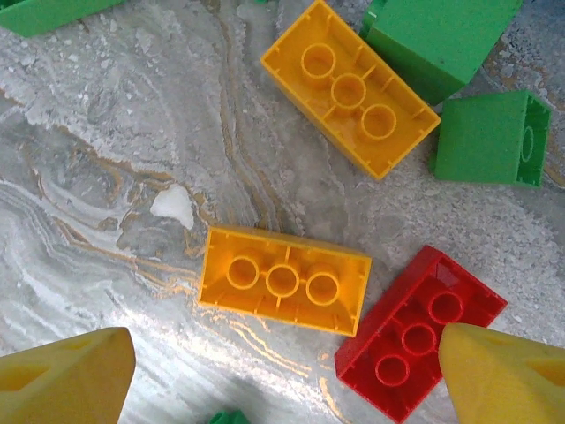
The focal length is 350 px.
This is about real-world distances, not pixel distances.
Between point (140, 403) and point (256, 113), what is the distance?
15.0 centimetres

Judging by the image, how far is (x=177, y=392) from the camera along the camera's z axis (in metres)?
0.166

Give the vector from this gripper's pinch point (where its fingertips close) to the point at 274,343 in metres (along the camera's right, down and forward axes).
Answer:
(-0.006, 0.025, 0.066)

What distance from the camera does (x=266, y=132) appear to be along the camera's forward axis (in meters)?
0.153

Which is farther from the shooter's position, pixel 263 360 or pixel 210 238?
pixel 263 360

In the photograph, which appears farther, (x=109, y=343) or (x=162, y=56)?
(x=162, y=56)

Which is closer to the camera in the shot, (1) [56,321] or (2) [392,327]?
(2) [392,327]

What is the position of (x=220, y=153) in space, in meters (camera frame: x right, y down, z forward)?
(-0.029, -0.027, 0.155)

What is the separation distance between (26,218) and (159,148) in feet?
0.247

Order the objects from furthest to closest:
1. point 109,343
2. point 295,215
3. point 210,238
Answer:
point 295,215
point 210,238
point 109,343

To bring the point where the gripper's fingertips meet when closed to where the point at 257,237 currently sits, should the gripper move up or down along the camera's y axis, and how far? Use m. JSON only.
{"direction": "up", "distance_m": 0.026}

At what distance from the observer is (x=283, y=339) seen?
159 mm

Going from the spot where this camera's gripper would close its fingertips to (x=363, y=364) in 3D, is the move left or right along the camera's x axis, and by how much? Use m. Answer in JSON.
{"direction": "right", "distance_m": 0.032}

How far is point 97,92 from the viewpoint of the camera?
15.8cm

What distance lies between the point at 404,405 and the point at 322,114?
119 millimetres

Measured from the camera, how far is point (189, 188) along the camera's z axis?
6.20 inches

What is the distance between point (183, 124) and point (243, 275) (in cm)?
7.3

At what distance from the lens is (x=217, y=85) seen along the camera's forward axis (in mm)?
153

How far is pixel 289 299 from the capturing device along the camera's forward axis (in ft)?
0.466

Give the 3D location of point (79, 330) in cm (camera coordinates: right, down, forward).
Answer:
(-10.0, 5.8, 16.7)

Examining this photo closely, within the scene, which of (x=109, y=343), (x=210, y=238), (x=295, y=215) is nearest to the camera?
(x=109, y=343)

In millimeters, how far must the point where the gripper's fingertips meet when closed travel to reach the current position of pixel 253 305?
46

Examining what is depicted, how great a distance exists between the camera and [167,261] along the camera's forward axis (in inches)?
6.34

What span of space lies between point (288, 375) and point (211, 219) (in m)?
0.081

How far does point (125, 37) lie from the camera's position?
0.508 feet

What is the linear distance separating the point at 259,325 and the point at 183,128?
0.097 m

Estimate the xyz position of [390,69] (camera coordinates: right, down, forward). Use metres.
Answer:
(0.039, -0.052, 0.124)
